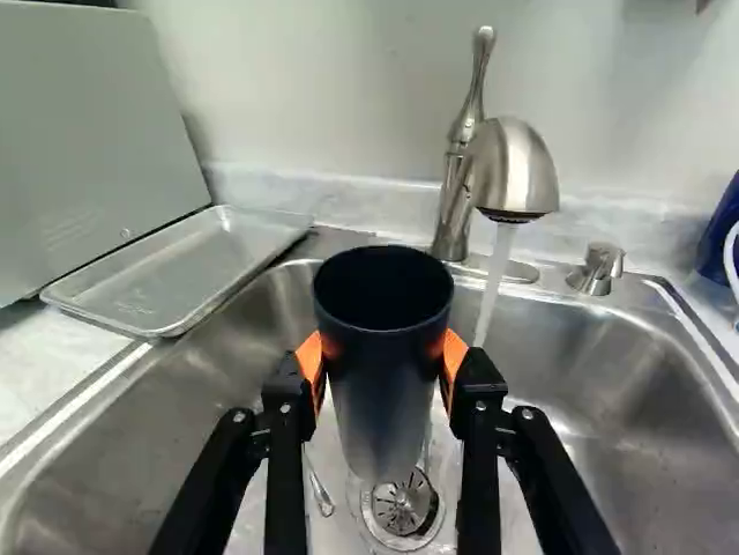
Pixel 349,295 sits 190 millimetres from the camera.
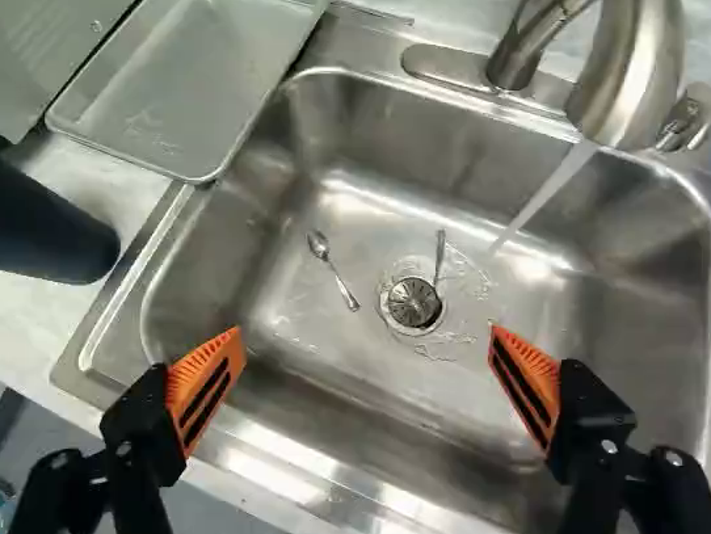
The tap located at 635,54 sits 146 millimetres from the camera.
